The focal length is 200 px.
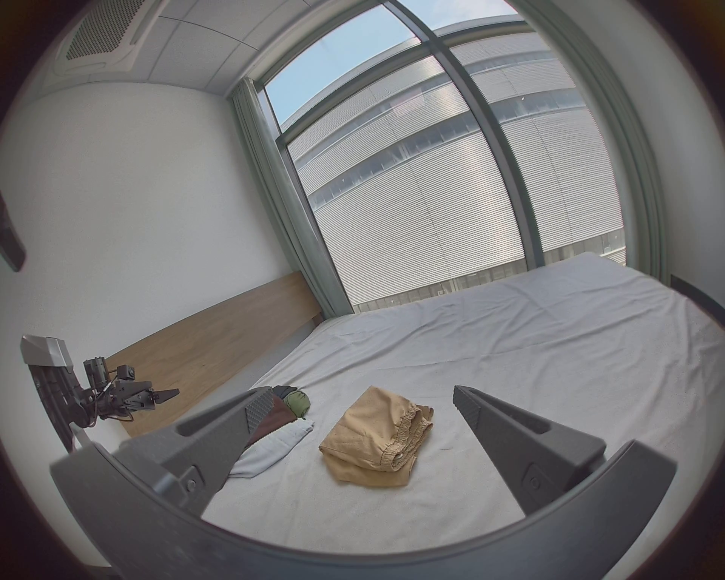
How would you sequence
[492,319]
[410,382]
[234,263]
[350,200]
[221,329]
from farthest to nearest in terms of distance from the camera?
[350,200] > [234,263] > [221,329] > [492,319] > [410,382]

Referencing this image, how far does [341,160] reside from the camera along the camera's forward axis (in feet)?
4.247

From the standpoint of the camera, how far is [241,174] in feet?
4.363

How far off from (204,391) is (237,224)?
1.104 meters

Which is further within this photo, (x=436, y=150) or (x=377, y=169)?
(x=377, y=169)

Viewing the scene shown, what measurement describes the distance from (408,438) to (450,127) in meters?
1.547

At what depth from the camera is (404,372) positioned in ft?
2.074

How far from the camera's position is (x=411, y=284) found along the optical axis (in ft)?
4.513

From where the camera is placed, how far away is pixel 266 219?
4.879 feet

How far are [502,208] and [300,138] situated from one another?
164.1cm

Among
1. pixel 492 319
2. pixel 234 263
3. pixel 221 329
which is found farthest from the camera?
pixel 234 263

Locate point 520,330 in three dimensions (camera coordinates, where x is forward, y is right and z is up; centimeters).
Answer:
(54.5, 54.2, -13.5)

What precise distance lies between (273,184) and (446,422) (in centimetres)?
175.9

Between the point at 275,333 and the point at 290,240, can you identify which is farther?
the point at 290,240

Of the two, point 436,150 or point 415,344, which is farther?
point 436,150

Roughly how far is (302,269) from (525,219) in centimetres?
159.0

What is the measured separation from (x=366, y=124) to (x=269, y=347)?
1661 mm

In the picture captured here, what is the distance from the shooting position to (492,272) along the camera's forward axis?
1.134m

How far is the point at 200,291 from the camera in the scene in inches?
36.15

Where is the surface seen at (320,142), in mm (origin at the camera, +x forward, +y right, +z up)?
(1307, -325, 1169)

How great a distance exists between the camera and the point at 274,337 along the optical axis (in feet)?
3.956

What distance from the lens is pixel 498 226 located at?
1045 millimetres

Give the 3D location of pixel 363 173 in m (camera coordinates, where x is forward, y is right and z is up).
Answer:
(1.266, 0.011, 0.832)
